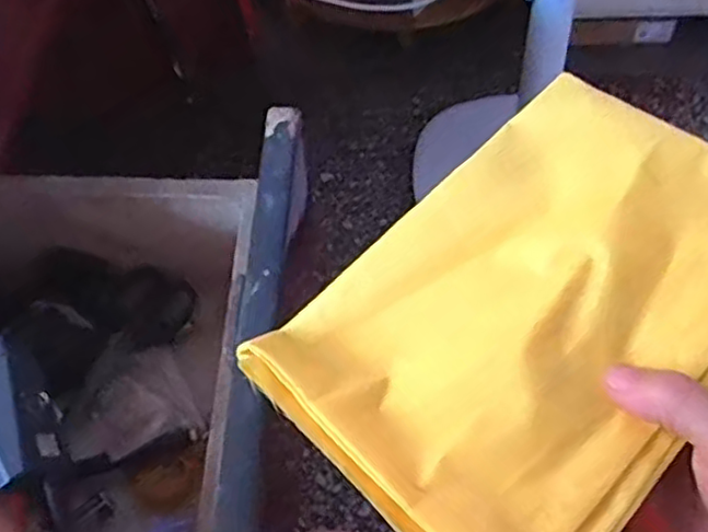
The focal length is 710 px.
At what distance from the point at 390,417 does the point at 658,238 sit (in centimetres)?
14.6

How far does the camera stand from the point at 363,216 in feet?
4.319

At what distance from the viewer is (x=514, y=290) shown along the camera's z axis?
321 millimetres

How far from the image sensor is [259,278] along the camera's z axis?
1.233 ft

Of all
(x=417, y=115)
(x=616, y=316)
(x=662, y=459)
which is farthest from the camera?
(x=417, y=115)

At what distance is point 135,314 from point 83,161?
85.8cm

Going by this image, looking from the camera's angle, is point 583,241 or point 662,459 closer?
point 662,459

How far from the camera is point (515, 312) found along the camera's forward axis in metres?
0.316

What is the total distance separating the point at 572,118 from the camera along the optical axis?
360 millimetres

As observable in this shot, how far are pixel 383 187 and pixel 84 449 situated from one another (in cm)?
97.2

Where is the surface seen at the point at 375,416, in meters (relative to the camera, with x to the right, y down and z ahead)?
(0.009, 0.064, 0.298)

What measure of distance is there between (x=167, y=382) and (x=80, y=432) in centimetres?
6.2

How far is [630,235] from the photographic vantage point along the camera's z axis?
1.038 ft

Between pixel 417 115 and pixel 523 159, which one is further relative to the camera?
pixel 417 115

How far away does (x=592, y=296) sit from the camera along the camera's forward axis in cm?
31.0

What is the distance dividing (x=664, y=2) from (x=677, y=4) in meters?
0.026

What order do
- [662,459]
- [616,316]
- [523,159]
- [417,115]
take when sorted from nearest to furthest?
[662,459]
[616,316]
[523,159]
[417,115]

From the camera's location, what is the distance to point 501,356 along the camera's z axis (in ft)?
1.004

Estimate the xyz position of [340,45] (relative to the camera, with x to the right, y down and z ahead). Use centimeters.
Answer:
(-2.5, -45.5, 151.4)

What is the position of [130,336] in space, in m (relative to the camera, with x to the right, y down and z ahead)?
(-0.154, 0.050, 0.500)

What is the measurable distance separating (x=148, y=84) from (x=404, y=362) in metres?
1.016

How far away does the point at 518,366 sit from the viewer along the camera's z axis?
30.1cm

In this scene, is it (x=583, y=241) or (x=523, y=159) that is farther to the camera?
(x=523, y=159)
